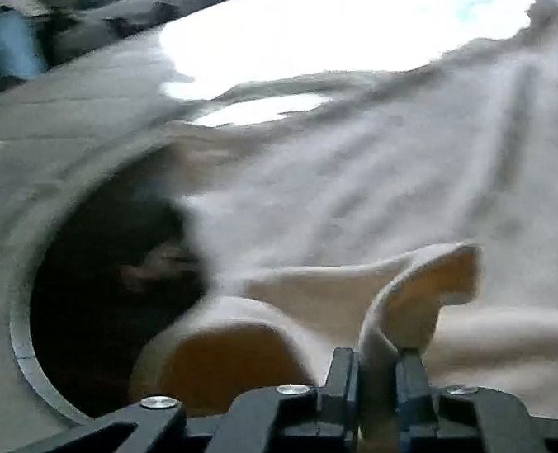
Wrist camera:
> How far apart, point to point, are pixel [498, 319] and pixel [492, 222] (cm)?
I get 5.4 centimeters.
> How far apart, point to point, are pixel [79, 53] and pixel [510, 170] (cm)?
I get 144.6 centimeters.
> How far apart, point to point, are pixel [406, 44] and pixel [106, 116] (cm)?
I get 21.5 centimeters.
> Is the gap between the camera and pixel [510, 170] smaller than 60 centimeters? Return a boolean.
true
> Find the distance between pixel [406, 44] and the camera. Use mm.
That's 402 millimeters.
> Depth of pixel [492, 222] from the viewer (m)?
Somewhere near 0.239 meters.
